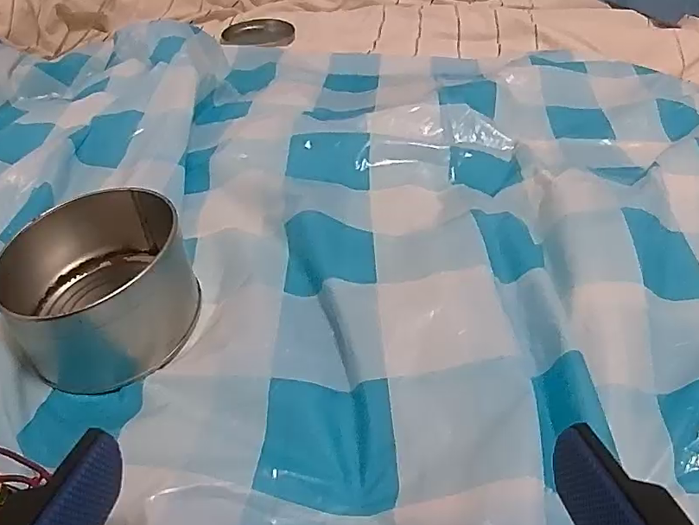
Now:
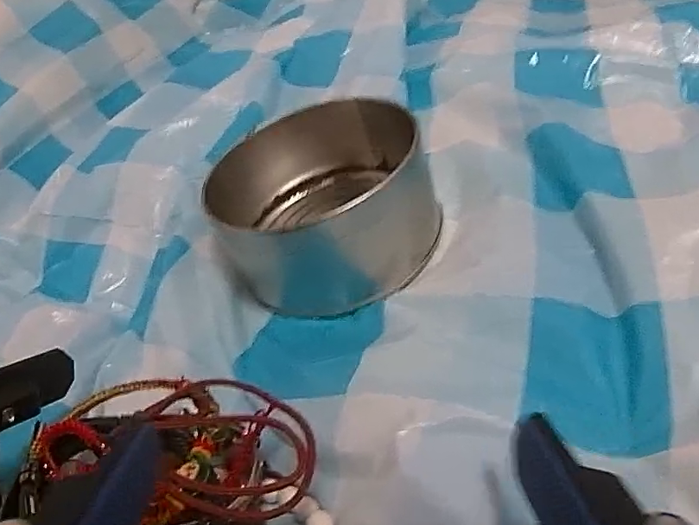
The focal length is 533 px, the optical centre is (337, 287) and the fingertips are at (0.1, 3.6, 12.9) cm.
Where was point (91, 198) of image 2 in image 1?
out of view
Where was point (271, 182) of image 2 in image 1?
[54, 265]
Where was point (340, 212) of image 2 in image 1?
[104, 300]
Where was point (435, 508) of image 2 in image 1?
out of view
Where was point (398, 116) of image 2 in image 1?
[163, 208]
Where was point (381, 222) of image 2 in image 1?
[140, 310]
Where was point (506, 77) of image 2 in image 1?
[279, 162]
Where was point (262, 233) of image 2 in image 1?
[39, 318]
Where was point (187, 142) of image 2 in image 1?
out of view
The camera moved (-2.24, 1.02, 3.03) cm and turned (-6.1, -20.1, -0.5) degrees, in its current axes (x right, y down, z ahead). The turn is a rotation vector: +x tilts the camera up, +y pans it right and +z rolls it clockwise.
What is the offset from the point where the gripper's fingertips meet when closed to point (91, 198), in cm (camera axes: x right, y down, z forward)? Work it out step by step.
Match in image 1: out of view, so can't triangulate
Depth ≈ 30.2 cm
Right of the camera ≈ -15.3 cm
Down from the camera ≈ -5.5 cm
From the fingertips = (right, down, depth) - fingertips = (-15.3, -5.5, 30.2) - (0.1, 3.6, 12.9) = (-15.4, -9.1, 17.3) cm
If I closed now, would that point be between the fingertips? no
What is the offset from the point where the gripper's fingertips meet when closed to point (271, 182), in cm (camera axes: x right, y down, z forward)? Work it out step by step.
Match in image 1: (54, 265)
Lens distortion: noticeable, but triangulation still works here
Without the rotation = (54, 265) rotated by (6.1, 20.1, 0.5) degrees = (262, 211)
Parallax in y = 211 - 182 = 29 px
Pixels from centre = 211 - 287 = -76 px
Depth = (focal length · move down - pixels from centre · move ahead) / parallax = (533 · 1.02 - (-76) · 3.03) / 29 = (543.66 - (-230.28)) / 29 = 773.94 / 29 = 26.7 cm
Right of the camera = (x - centre x) · depth / focal length = (271 - 337) · 26.7 / 533 = -3.3 cm
Down from the camera = (y - centre y) · depth / focal length = (182 - 287) · 26.7 / 533 = -5.3 cm
From the fingertips = (right, down, depth) - fingertips = (-3.3, -5.3, 26.7) - (0.1, 3.6, 12.9) = (-3.4, -8.9, 13.8) cm
If I closed now, would that point be between the fingertips? no
